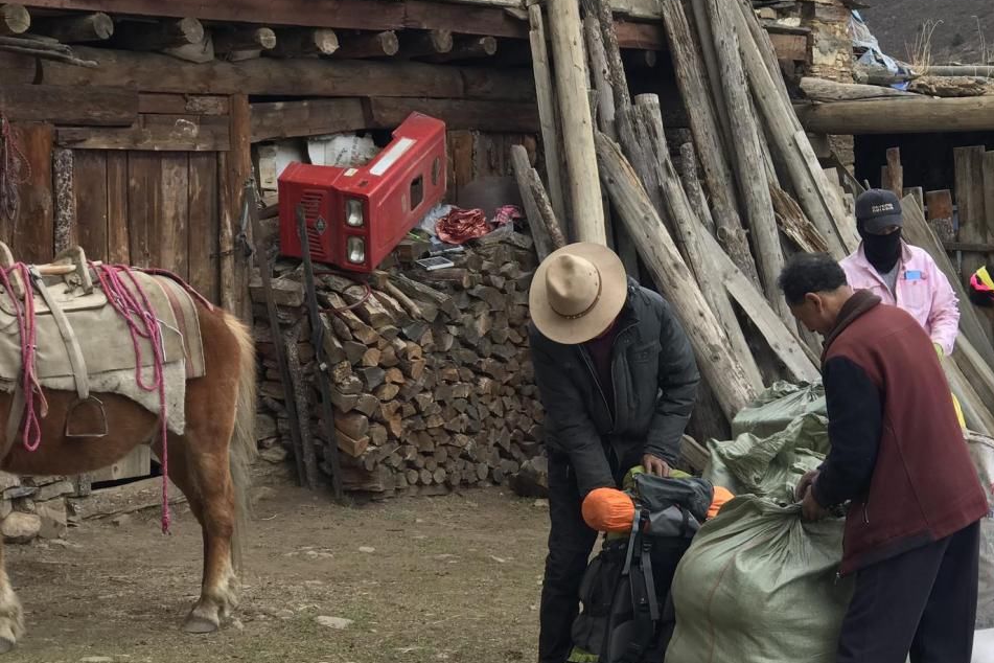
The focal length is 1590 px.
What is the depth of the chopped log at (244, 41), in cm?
928.9
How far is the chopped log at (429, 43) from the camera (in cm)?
1037.5
